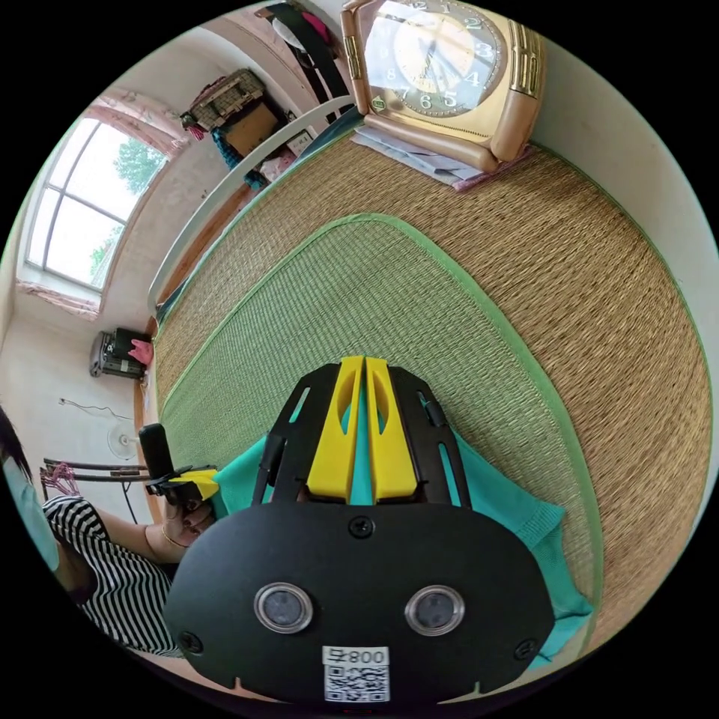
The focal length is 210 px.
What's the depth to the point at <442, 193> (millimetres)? 187
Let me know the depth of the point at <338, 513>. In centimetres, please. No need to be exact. 5
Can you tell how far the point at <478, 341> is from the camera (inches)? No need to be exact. 6
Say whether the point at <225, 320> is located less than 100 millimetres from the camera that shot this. No
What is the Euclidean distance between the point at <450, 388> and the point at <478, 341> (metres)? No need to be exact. 0.04
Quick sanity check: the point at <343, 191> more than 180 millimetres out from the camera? Yes
